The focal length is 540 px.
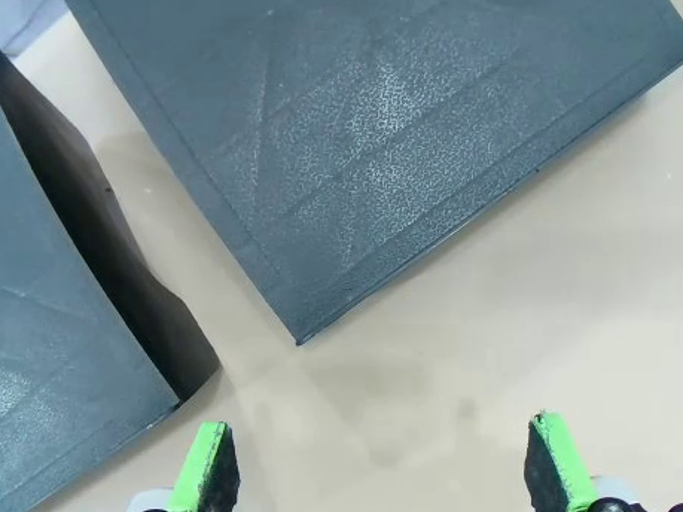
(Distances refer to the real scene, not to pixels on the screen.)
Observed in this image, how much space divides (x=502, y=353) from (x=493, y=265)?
41 mm

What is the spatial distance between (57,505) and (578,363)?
30.0 centimetres

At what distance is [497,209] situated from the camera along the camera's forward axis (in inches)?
9.78

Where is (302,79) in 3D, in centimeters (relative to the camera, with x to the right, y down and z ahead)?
(-1.5, -6.6, 19.3)

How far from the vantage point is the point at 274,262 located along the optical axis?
0.640 feet

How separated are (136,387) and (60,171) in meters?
0.108

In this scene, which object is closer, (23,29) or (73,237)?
(73,237)

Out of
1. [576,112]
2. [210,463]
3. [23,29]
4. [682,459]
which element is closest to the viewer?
[210,463]

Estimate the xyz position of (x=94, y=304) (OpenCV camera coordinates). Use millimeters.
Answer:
(-99, 18, 199)

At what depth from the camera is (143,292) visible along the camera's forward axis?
234 mm

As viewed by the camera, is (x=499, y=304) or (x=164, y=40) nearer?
(x=164, y=40)

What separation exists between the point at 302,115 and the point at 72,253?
0.106m

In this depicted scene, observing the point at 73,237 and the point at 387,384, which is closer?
the point at 73,237

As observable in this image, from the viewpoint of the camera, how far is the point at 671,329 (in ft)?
0.734

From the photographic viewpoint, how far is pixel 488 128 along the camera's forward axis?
191 mm

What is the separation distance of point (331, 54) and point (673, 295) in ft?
0.632

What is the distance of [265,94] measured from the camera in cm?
19.3

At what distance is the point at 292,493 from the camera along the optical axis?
0.244 metres

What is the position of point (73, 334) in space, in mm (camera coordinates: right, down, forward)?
(-110, 31, 200)

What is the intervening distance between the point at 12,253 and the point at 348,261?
14.2 cm

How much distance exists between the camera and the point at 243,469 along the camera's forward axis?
0.820 ft

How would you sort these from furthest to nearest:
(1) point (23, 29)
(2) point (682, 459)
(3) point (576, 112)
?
(1) point (23, 29)
(2) point (682, 459)
(3) point (576, 112)

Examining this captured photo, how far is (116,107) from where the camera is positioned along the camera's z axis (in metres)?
0.296
